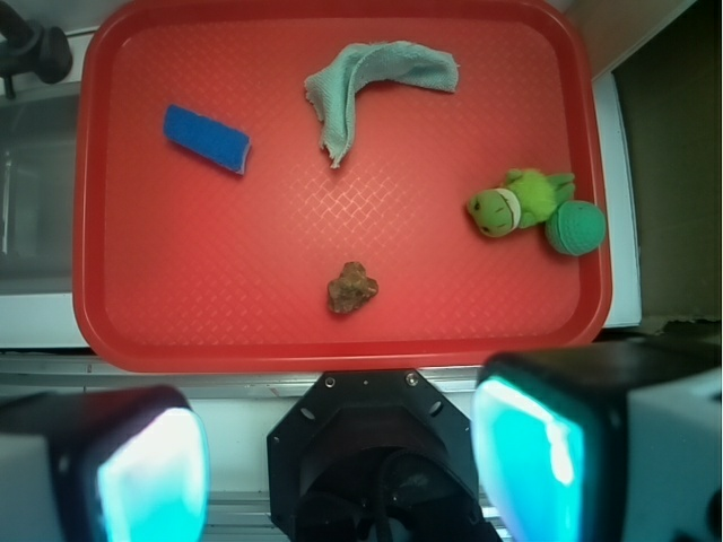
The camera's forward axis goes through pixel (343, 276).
### pos of the blue sponge relative to cam, x right, y forward, z up, in centimeters
(-9.9, 26.6, 10.0)

